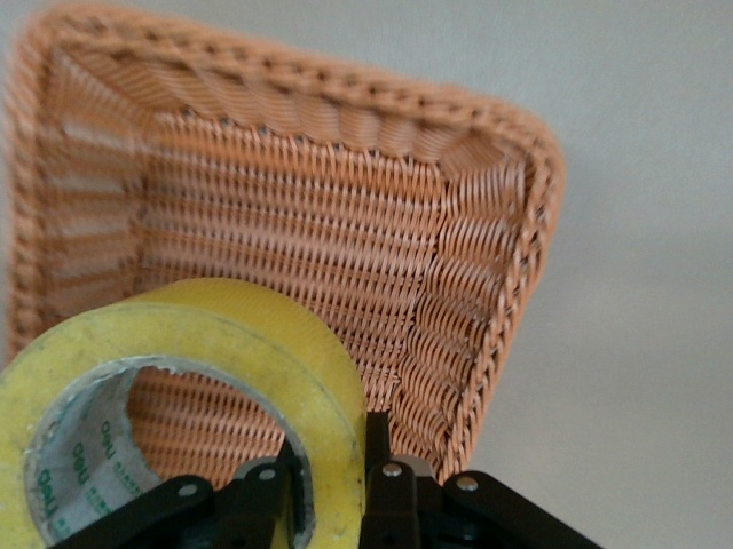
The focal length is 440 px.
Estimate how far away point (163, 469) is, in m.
0.30
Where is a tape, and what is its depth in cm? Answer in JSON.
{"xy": [72, 463], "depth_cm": 14.1}
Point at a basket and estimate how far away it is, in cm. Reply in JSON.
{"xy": [181, 149], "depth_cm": 24.2}
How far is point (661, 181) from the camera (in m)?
0.26
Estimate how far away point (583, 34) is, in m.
0.24
